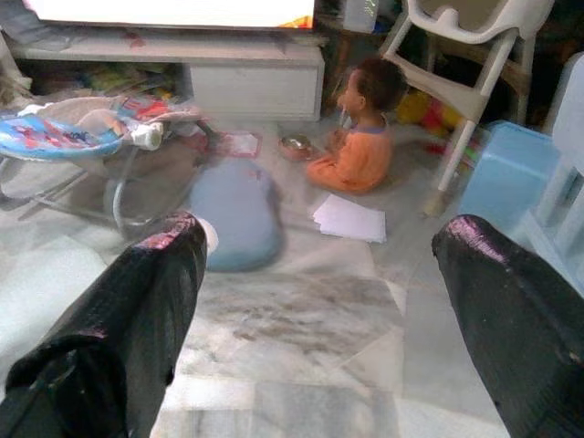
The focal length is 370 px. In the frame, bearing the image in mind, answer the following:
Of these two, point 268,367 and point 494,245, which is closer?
point 494,245

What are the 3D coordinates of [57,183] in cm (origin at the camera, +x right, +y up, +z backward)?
(-81.1, 10.8, -127.3)

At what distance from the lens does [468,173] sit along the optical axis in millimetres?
1292

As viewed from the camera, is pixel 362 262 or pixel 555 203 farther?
pixel 362 262

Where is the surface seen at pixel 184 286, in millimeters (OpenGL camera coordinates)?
(-24, -16, -84)

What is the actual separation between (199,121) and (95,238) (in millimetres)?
505

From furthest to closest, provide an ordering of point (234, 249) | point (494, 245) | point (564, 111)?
point (234, 249) > point (564, 111) > point (494, 245)

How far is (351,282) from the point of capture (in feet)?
3.356

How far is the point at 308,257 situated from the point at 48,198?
882mm

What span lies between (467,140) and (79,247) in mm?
1218

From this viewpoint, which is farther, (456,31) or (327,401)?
(456,31)

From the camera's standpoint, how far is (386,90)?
1.069 metres

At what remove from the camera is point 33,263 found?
1037 mm

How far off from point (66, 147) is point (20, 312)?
17.58 inches

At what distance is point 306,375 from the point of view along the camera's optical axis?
2.752 feet

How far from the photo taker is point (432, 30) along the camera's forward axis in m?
1.175

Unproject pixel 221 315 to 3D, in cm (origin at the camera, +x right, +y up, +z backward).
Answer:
(-17.9, -25.3, -93.7)

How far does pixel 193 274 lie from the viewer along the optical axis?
90 mm

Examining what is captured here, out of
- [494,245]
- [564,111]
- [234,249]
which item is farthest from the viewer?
[234,249]

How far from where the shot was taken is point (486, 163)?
1057 mm

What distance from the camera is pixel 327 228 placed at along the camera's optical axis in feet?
3.840

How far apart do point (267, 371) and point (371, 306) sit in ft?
1.044

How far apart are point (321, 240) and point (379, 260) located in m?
0.180
